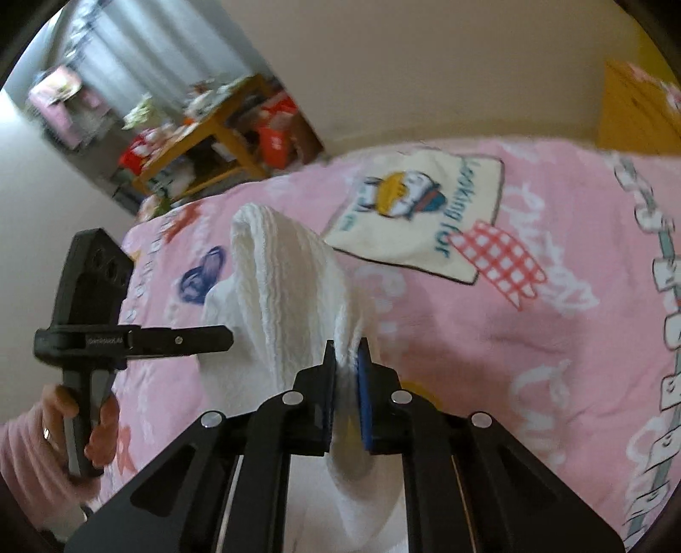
Q1. Between the point at (457, 255) and the point at (346, 350), which is further from where the shot was taken?
A1. the point at (457, 255)

Q2. Please give distance of the point at (363, 326) from the point at (536, 390). [cm]
A2. roughly 17.1 centimeters

Q3. Which is nearer to the camera, would you say: the point at (366, 330) or the point at (380, 108)?
A3. the point at (366, 330)

Q4. What's the as-the-crow-flies distance from the point at (380, 108) to the point at (366, 330), in cm?
A4. roughly 103.1 centimeters

